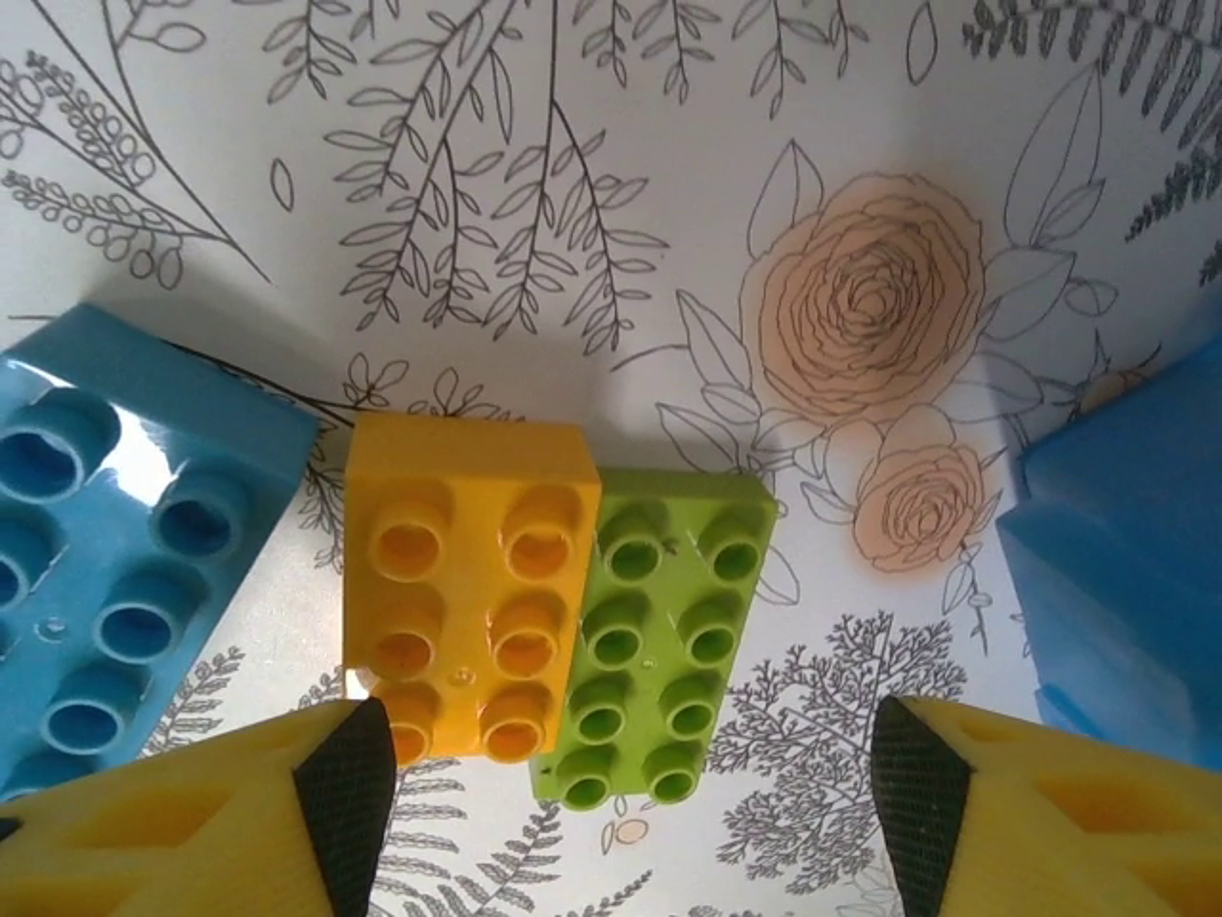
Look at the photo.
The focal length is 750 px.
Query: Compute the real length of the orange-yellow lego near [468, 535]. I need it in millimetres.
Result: 50 mm end to end.
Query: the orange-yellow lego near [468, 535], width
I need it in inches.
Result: That'd be about 1.2 in.
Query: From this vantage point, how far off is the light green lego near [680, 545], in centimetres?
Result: Its depth is about 11.4 cm.
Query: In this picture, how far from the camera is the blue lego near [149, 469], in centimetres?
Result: The camera is 8.2 cm from the blue lego near [149, 469].
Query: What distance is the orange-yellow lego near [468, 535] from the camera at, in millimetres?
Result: Approximately 95 mm.
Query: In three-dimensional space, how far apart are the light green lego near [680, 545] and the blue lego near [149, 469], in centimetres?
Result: Just about 7.1 cm.
